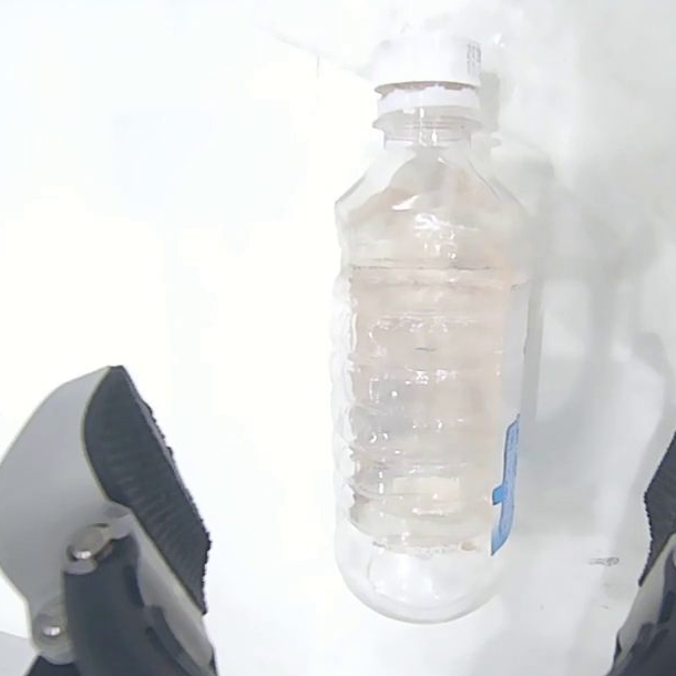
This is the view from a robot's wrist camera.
Actual length of the white cap at (418, 70), please. Roughly is fine. 3 cm.
Measure how far the white cap at (418, 70) and the bottle at (433, 285) are from each other. Roughly is fine. 5 cm.
Estimate the camera's range to the white cap at (418, 70). Roughly is fine. 13 cm.
